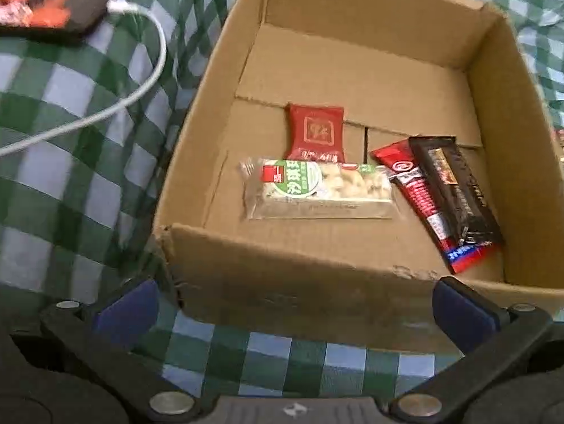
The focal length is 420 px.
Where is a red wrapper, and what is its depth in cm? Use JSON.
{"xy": [396, 155], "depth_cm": 39.2}
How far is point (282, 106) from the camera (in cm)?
41.0
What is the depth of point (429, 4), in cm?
42.8
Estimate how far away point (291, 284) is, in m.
0.235
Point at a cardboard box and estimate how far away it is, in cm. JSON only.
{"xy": [412, 58], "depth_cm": 49.0}
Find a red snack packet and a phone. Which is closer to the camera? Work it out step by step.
Red snack packet: at (315, 127), depth ≈ 39.2 cm
Phone: at (47, 6), depth ≈ 25.0 cm
Compare the depths: 25.0 < 39.2
Closer: phone
